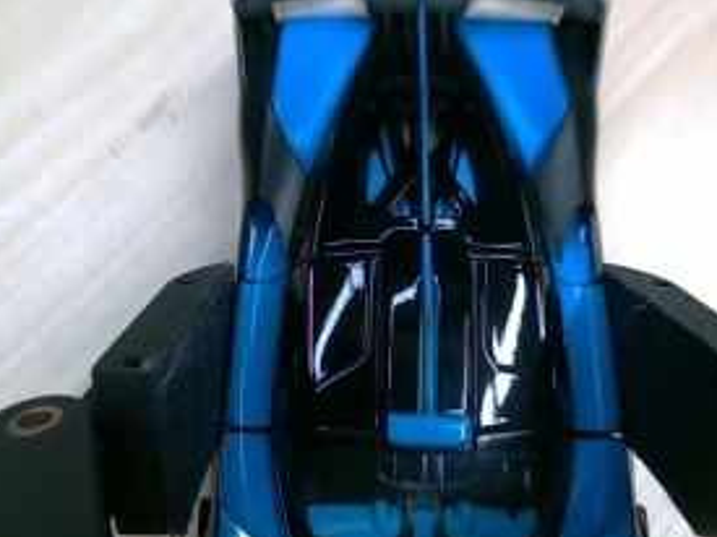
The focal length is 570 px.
The distance of point (371, 374) from the toy car at (421, 342) is about 8 millimetres.
The distance from the camera to point (290, 493) is 79 millimetres.
In this image, the depth of point (123, 462) is roughly 66 millimetres.
Ranking point (136, 173) and point (371, 374) by depth, the farther comes out as point (136, 173).
The camera depth at the toy car at (421, 342) is 79 millimetres.
